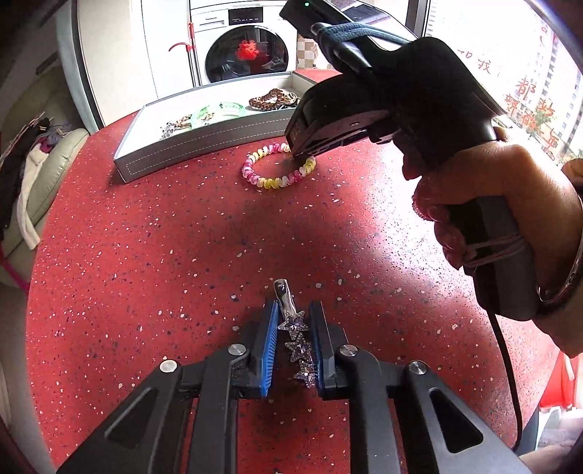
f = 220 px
Query: Tell me which of the surface at (x=181, y=167) and the surface at (x=264, y=198) is more distant from the lens.
Result: surface at (x=181, y=167)
Query: Tell me which of the surface at (x=148, y=100) and the surface at (x=322, y=192) is more distant from the lens.
Result: surface at (x=148, y=100)
Query: Tell me which of the surface at (x=174, y=193) and the surface at (x=401, y=116) is more distant from the lens.
Result: surface at (x=174, y=193)
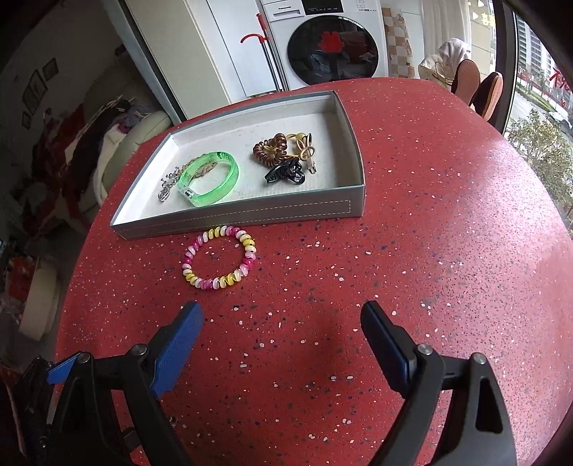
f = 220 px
Query: Tell me which of the surface at (x=326, y=93) and the surface at (x=323, y=380) is more distant from the lens.
Result: surface at (x=326, y=93)
Query: Tell me which of the surface at (x=142, y=197) and the surface at (x=381, y=213) is more distant from the lens.
Result: surface at (x=142, y=197)
Query: Tell me which of the surface at (x=267, y=215) and the surface at (x=317, y=373) is more distant from the lens.
Result: surface at (x=267, y=215)
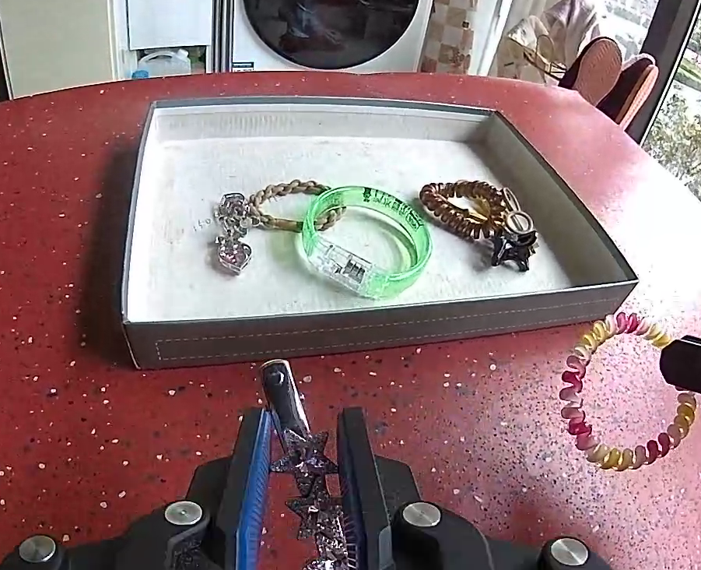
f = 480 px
Query: Tell me which of the surface at (x=371, y=239) and the surface at (x=354, y=440) is more distant from the lens.
Result: surface at (x=371, y=239)
Query: Tell me which of the surface at (x=74, y=407) and the surface at (x=542, y=389) is more distant from the lens.
Result: surface at (x=542, y=389)
Query: Tell me which of the surface at (x=95, y=195) and the surface at (x=660, y=266) is more distant from the lens.
Result: surface at (x=660, y=266)
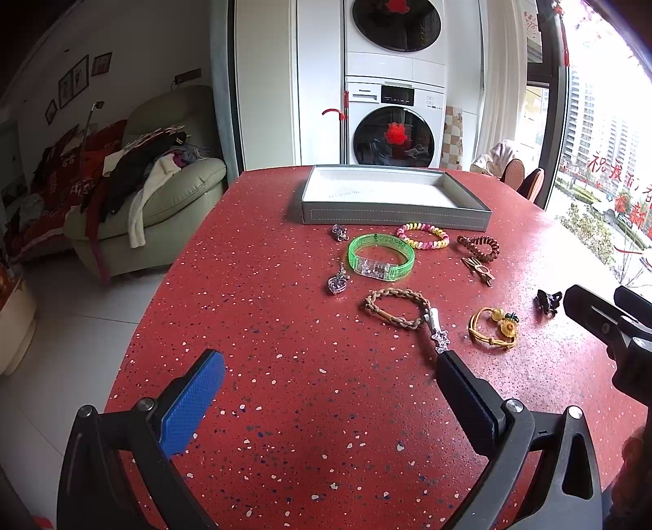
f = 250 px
Query: Tell me which of the surface at (x=307, y=262) and the surface at (x=407, y=140) is more distant from the lens.
Result: surface at (x=407, y=140)
Query: Tell me which of the surface at (x=432, y=476) and the surface at (x=484, y=383) is more distant from the lens.
Result: surface at (x=432, y=476)
Query: Tell me which of the surface at (x=224, y=297) and the surface at (x=454, y=167) is more distant from the lens.
Result: surface at (x=454, y=167)
